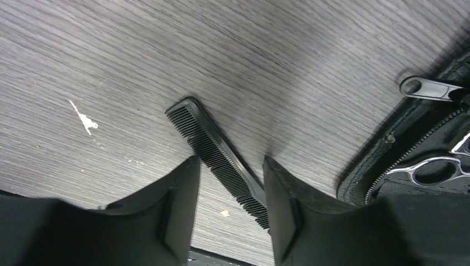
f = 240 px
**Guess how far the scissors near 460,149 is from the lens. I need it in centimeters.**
12.5

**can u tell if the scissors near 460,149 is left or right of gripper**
right

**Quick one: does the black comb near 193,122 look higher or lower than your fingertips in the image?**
higher

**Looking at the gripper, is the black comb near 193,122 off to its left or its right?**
left

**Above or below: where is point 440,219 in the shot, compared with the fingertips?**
below

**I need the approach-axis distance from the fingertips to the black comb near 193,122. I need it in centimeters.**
0.7

